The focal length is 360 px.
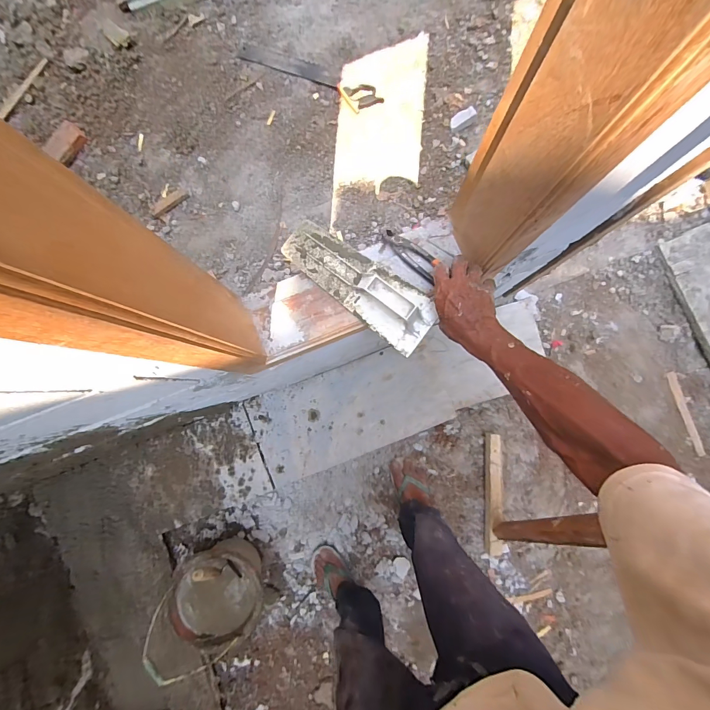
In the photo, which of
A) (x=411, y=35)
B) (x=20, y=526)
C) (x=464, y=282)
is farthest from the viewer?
(x=411, y=35)

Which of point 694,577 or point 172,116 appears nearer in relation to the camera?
point 694,577

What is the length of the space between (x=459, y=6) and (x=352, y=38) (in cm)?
43.5

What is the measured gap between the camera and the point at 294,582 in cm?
126.0

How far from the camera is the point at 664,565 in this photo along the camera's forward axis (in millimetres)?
230

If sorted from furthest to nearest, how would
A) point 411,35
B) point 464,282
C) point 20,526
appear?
1. point 411,35
2. point 20,526
3. point 464,282

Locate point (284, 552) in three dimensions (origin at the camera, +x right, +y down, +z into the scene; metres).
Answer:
(-0.248, 0.695, 1.266)

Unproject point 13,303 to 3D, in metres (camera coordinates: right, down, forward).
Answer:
(-0.179, -0.027, 0.188)

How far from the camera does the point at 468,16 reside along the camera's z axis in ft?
4.558

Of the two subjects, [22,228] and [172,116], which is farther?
[172,116]

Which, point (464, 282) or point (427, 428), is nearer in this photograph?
point (464, 282)

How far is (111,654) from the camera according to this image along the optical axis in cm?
115.7

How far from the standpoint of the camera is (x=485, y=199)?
1.629 feet

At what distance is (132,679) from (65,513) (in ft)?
1.896

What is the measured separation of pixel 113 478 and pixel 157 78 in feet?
4.863

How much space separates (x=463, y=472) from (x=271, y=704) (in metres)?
1.015

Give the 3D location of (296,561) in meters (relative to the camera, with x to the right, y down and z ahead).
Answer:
(-0.207, 0.728, 1.266)

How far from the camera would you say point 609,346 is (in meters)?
1.294

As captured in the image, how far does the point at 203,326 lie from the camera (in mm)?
402

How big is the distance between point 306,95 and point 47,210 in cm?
145.0

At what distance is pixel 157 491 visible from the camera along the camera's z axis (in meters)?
1.201

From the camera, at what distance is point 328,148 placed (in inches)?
52.75

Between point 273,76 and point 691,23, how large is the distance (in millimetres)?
1541
